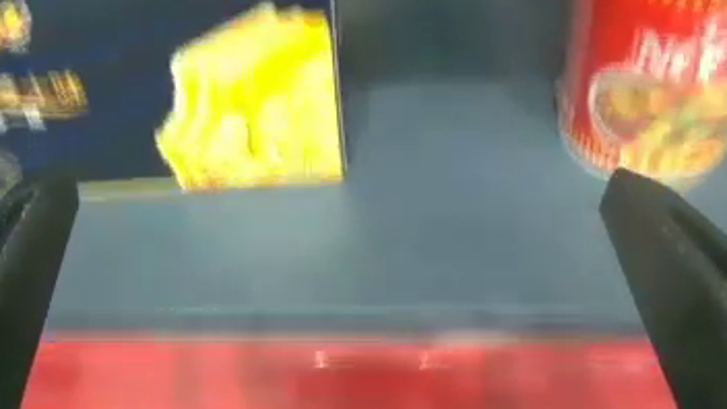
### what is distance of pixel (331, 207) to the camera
0.275 metres.

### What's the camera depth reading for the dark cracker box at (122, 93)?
0.242 metres.

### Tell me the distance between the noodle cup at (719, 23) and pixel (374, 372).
0.154 metres.

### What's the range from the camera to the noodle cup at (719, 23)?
0.212 metres.

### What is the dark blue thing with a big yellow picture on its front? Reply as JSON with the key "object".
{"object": "box"}

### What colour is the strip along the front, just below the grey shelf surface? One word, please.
Red

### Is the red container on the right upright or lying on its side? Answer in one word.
Upright

